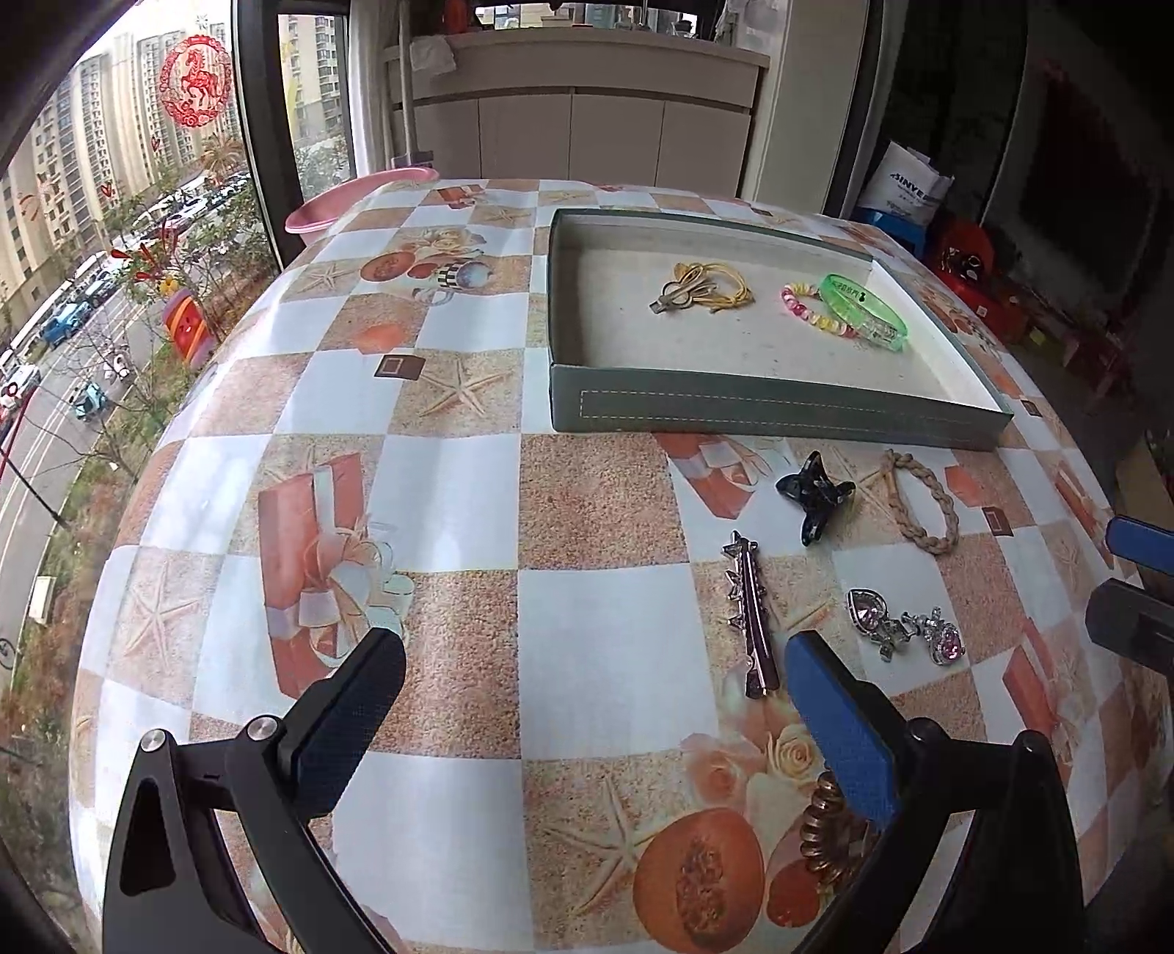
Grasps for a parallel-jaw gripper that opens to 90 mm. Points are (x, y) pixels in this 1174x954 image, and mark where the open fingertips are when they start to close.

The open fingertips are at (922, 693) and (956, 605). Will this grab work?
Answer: Yes

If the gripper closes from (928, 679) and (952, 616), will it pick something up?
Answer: Yes

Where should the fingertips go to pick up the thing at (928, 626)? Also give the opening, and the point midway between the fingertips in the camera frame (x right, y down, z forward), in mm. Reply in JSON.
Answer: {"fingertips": [[930, 703], [944, 591]], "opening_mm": 55, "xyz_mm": [148, 60, 144]}

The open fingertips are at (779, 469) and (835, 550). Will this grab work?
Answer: Yes

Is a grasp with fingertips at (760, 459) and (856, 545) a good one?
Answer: Yes

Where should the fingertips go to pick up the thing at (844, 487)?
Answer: [[769, 465], [849, 532]]

